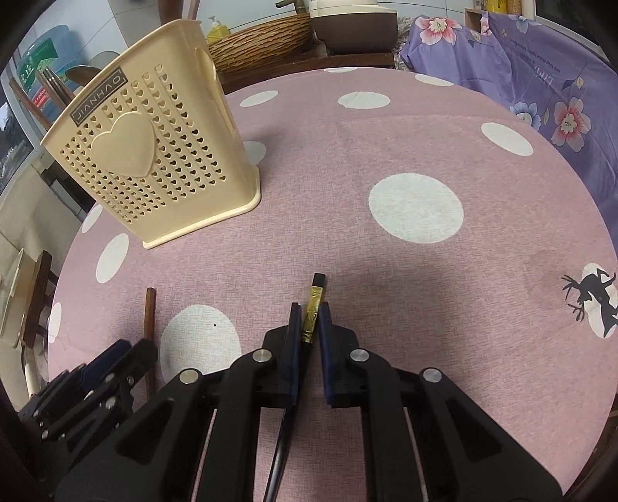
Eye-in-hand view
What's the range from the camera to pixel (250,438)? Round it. Roughly 0.04m.
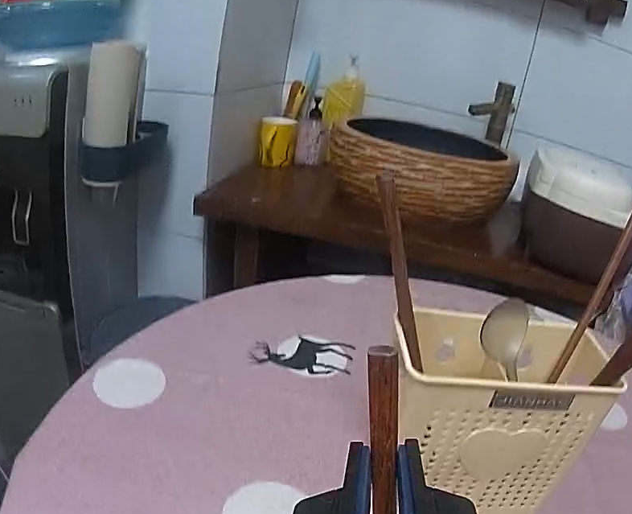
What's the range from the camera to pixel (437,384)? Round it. Roughly 0.24m.
